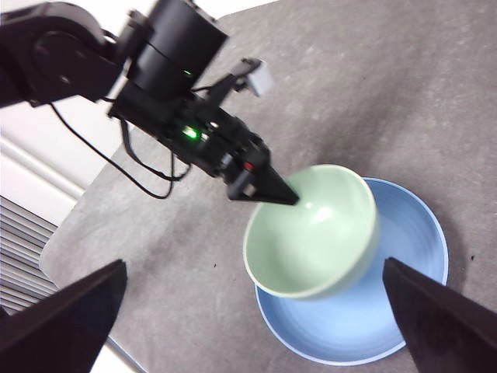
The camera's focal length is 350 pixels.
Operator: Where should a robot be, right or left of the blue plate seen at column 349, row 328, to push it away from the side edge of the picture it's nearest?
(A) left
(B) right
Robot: B
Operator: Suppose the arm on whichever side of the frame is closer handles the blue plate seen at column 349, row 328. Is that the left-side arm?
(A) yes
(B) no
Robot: B
